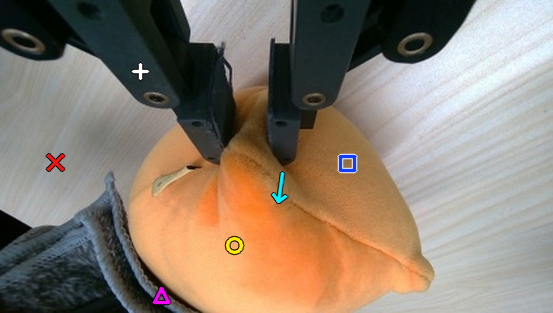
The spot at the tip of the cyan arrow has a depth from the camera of 0.09 m.
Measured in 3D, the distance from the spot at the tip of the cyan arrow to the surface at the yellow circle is 0.02 m.
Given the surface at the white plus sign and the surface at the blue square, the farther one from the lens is the surface at the blue square.
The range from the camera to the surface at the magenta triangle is 0.12 m.
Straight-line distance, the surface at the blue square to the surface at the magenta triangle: 0.09 m.
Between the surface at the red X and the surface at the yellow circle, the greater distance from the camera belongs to the surface at the red X.
